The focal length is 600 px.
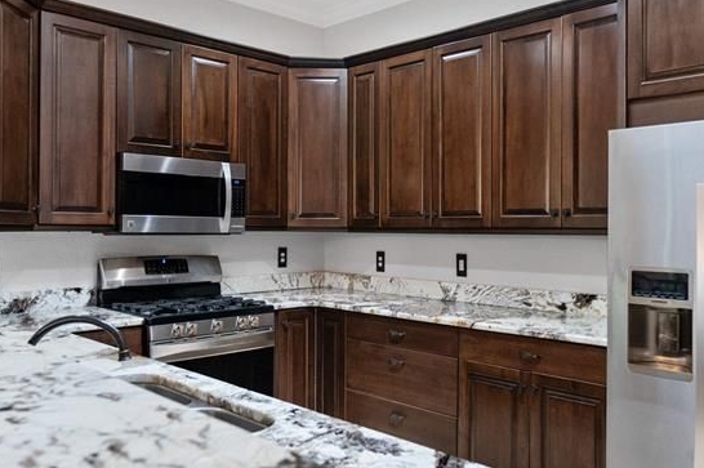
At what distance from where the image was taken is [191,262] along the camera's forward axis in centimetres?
374

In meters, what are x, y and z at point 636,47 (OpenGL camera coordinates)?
(1.14, 0.75, -2.35)

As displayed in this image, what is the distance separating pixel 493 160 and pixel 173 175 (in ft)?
5.63

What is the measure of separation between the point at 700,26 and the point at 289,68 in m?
2.44

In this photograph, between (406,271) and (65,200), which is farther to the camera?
(406,271)

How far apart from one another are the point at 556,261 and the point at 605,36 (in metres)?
1.15

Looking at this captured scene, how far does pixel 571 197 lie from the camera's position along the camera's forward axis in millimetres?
2785

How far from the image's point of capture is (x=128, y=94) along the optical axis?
321 cm

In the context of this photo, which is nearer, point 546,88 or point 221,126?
point 546,88

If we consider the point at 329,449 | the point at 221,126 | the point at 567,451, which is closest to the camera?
the point at 329,449

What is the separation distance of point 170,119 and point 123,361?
2.02 m

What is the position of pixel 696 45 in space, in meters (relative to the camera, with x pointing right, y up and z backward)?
(1.30, 0.71, -2.19)

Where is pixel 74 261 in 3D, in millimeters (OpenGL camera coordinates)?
(-1500, -145, -3369)

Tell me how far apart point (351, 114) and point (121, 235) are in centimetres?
156

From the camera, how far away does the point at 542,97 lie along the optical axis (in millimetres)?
2915

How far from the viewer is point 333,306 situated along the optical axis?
3.52 m

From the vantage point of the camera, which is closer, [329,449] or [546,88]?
[329,449]

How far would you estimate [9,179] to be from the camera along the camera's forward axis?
2.74 metres

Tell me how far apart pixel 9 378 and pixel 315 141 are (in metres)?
3.07

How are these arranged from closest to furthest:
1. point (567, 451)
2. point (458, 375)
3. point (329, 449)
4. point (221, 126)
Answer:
point (329, 449), point (567, 451), point (458, 375), point (221, 126)

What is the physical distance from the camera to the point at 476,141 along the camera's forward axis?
3.17 metres

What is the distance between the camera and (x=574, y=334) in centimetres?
245

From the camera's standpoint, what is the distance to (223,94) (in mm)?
3610
